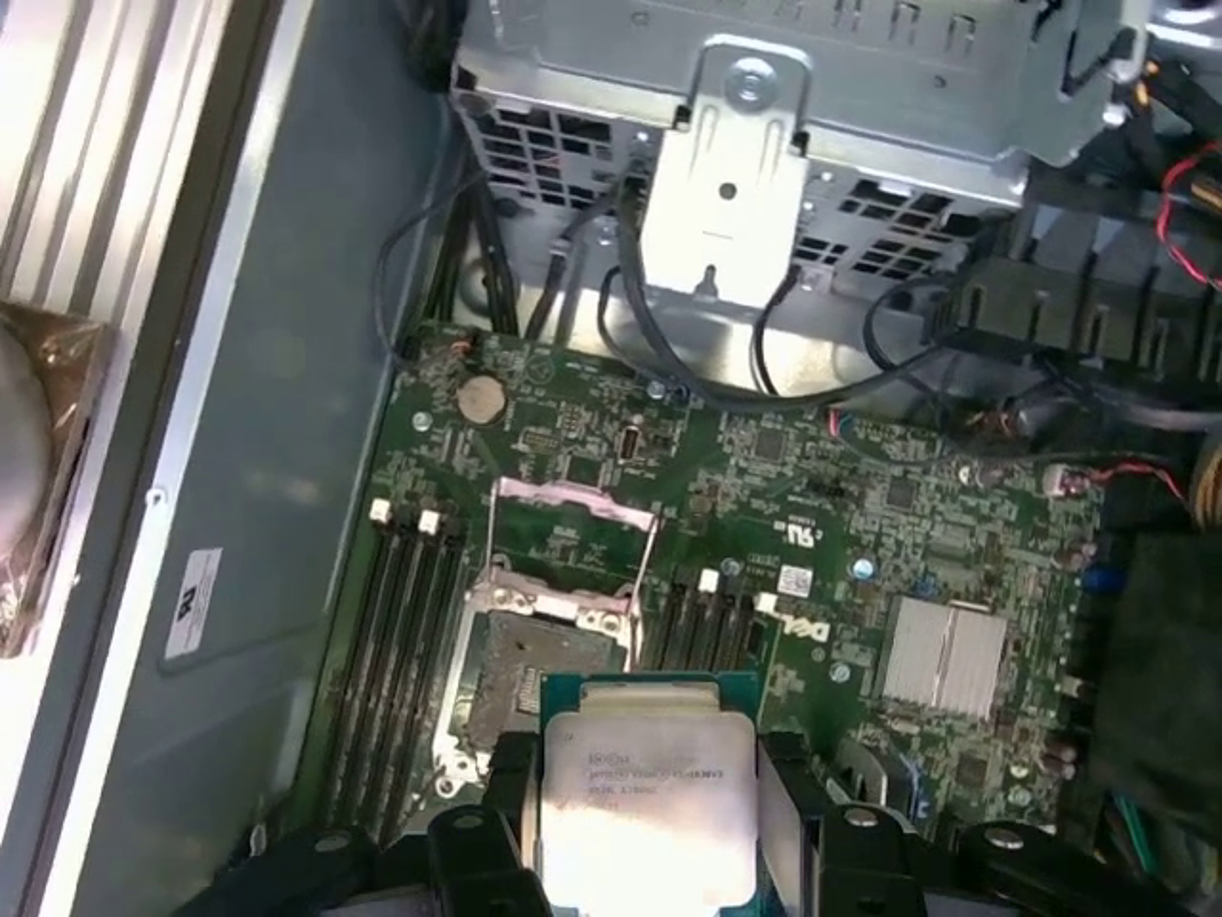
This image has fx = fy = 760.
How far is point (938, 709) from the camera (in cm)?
30.9
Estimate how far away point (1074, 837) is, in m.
0.297
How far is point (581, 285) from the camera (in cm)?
34.1
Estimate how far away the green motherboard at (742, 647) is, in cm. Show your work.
Real size ~ 30.1 cm
Endpoints: (347, 568), (1057, 710)
Apparent size = sqrt((1057 - 347)**2 + (710 - 568)**2) = 724 px
Depth = focal length * real size / apparent size = 760 * 30.1 / 724 = 31.6 cm
